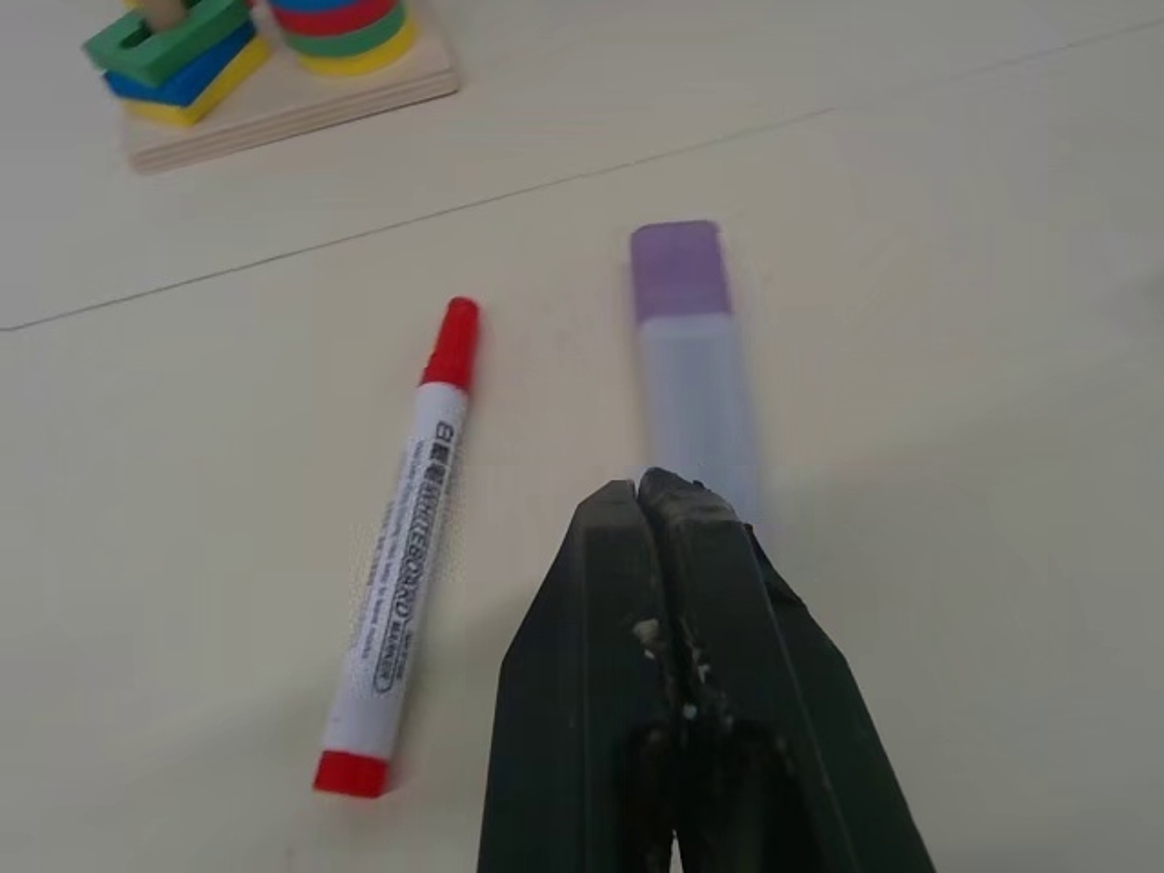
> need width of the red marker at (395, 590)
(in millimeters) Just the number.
16
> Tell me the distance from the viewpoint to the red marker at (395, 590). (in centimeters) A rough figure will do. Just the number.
17
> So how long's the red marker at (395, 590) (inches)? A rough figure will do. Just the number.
5
